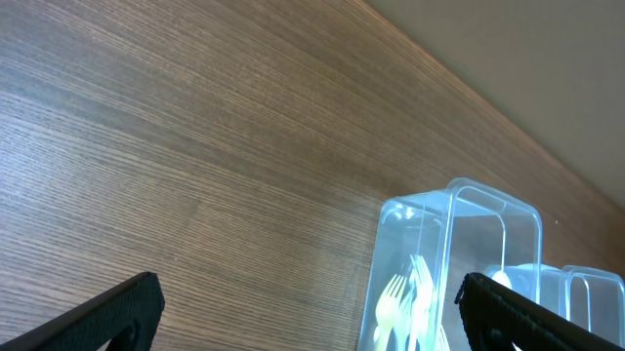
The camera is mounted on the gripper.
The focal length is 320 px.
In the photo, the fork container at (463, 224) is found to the right of the gripper.
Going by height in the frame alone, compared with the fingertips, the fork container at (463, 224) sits higher.
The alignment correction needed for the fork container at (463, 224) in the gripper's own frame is 19.0 cm to the right and 15.7 cm down.
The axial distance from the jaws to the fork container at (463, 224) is 26.0 cm.
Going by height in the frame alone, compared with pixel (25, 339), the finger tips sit higher.
